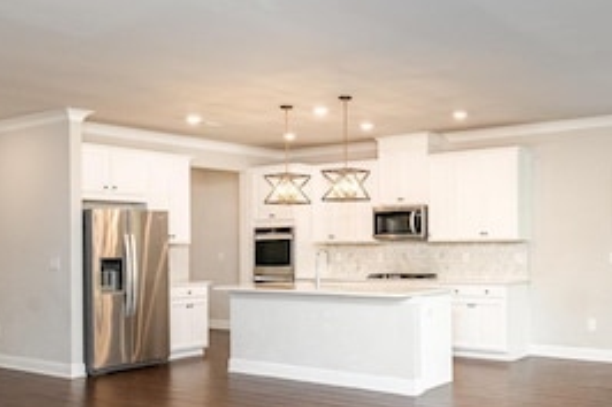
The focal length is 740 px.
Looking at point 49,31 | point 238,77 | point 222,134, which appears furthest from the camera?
point 222,134

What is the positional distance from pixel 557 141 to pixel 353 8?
14.2ft

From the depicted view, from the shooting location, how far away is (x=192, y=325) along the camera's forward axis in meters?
8.45

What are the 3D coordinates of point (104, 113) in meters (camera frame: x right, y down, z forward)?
(-1.89, -0.83, 7.48)

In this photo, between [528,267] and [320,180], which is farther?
[320,180]

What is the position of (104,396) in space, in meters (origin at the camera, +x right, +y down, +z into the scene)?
(-1.63, 1.61, 6.21)

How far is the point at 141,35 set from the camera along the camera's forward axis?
479 centimetres

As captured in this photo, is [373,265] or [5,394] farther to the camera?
[373,265]

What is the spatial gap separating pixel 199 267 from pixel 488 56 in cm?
656

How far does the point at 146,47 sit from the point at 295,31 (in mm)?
1082

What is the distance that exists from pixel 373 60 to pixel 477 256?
3.70m

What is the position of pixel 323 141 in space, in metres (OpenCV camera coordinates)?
(0.25, -0.75, 9.28)

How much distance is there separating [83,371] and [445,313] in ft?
11.7

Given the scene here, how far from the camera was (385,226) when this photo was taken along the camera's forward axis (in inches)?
337

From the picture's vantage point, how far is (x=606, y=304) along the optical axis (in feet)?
23.7

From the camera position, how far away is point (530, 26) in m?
4.40

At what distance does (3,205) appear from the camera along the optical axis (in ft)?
26.7

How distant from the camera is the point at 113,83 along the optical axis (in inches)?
243

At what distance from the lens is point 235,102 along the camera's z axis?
675 cm

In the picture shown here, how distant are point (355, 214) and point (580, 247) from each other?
8.99 ft

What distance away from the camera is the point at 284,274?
31.3 ft

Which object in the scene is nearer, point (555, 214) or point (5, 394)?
point (5, 394)

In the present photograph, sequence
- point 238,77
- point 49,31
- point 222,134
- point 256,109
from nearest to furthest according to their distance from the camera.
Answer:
1. point 49,31
2. point 238,77
3. point 256,109
4. point 222,134
